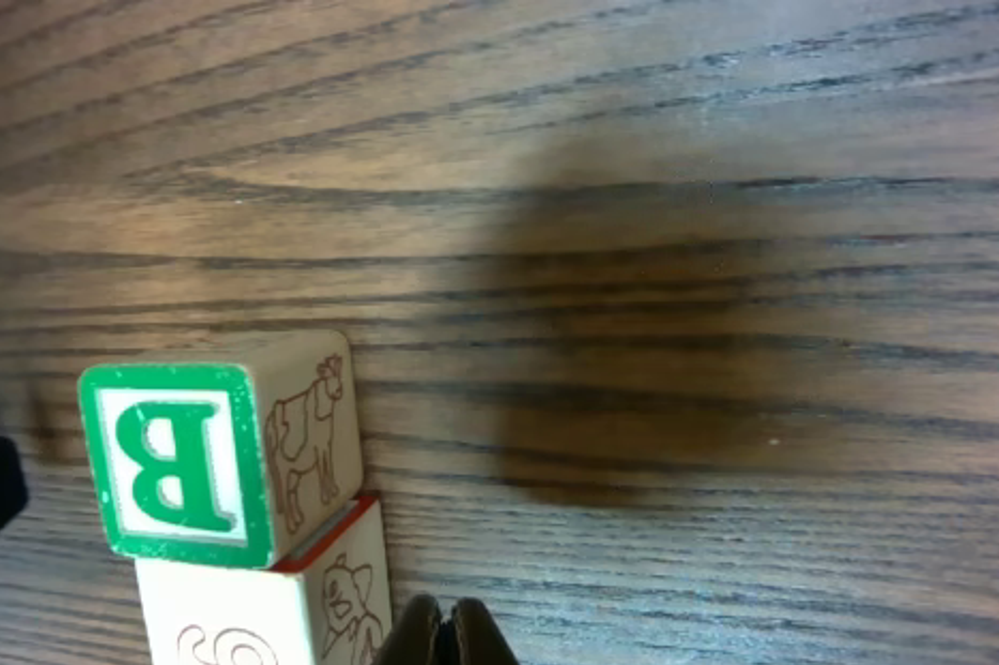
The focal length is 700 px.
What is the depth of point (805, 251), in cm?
9.5
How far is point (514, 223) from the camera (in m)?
0.106
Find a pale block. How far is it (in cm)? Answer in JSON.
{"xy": [219, 418], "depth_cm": 9.4}
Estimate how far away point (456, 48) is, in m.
0.103
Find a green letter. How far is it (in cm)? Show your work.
Pixel: (195, 514)
Endpoints: (162, 402), (180, 524)
Size in the image = √((180 - 162)² + (524 - 402)²) = 123 px
Actual size ≈ 1.8 cm
Depth = focal length · actual size / size in the image = 700 · 1.8 / 123 = 10.2 cm
